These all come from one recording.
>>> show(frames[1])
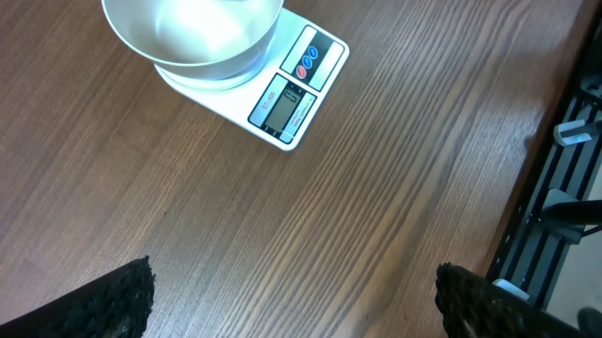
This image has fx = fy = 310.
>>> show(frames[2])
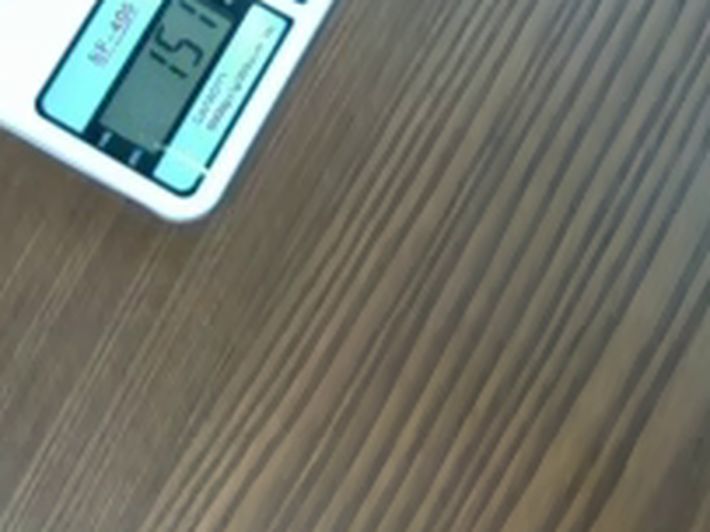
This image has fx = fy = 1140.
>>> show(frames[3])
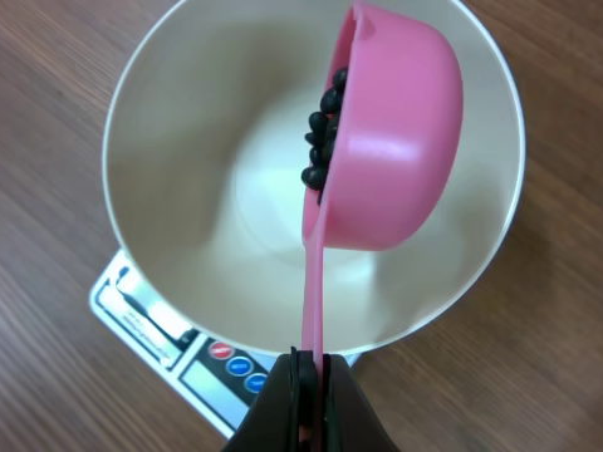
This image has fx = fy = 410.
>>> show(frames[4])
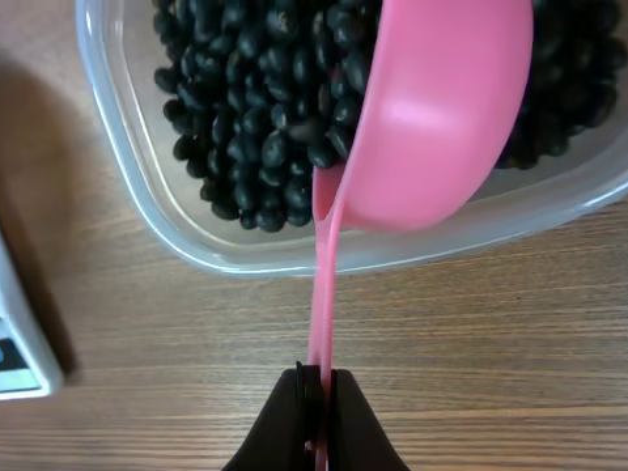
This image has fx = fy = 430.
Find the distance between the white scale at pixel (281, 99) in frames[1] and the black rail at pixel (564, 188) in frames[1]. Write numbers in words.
thirty-four centimetres
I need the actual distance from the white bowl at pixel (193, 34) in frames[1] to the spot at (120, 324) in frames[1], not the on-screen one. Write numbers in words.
thirty-three centimetres
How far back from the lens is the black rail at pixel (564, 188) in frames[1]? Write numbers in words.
thirty-five centimetres
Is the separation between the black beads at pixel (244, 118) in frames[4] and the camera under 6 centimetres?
nope
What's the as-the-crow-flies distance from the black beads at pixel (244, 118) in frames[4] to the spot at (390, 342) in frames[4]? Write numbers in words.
twelve centimetres
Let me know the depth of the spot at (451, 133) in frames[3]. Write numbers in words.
ten centimetres
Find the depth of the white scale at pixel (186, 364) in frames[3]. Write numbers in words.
twenty-four centimetres
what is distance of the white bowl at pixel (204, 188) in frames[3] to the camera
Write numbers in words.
twenty-two centimetres
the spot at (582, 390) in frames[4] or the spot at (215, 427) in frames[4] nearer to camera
the spot at (582, 390) in frames[4]
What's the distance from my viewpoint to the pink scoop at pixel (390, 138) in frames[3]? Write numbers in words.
ten centimetres
